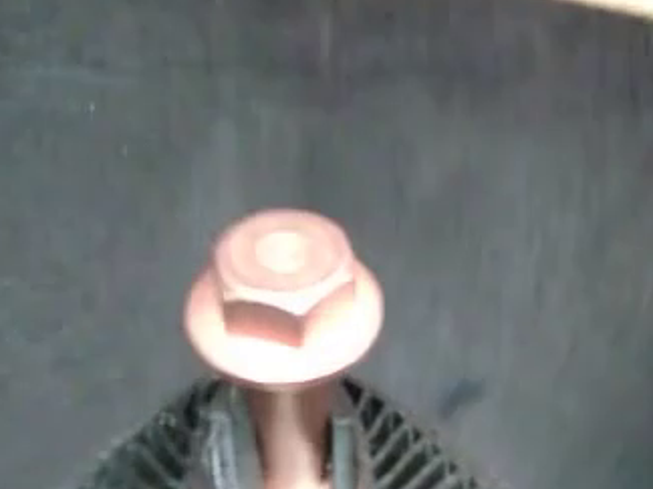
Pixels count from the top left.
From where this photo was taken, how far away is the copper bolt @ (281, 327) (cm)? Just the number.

10.3

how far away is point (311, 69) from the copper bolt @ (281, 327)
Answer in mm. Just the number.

120

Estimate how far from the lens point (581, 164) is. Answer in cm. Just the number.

21.8

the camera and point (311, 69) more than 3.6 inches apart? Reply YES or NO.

YES

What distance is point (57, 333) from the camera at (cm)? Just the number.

23.3

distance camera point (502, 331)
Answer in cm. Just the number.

23.1

